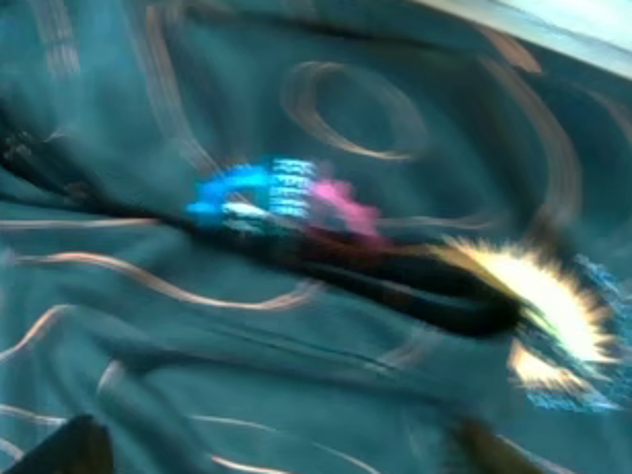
### How far does the camera sit from the point at (262, 250)? (Unit: inches) Tell me briefly.
About 6.0 inches from the camera.

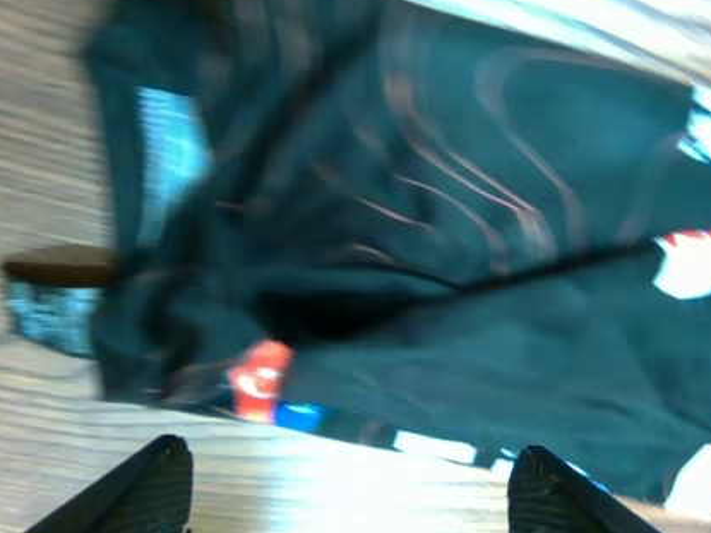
### How far does the camera sit from the point at (701, 79)? (Unit: inches) Tell me briefly.
About 6.3 inches from the camera.

